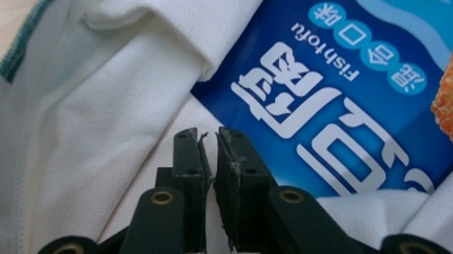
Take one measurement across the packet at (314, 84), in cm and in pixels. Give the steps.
Physical span: about 10.9 cm
Edge pixels: (196, 84), (437, 84)
Span in the image = 437 - 196 = 241 px
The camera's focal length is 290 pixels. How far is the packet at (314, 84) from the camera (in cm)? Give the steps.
Depth = focal length * physical span / span in the image = 290 * 10.9 / 241 = 13.1 cm
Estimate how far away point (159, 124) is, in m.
0.123
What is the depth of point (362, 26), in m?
0.136
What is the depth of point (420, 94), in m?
0.127
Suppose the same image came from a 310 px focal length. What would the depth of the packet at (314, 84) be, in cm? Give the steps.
Depth = focal length * physical span / span in the image = 310 * 10.9 / 241 = 14.0 cm
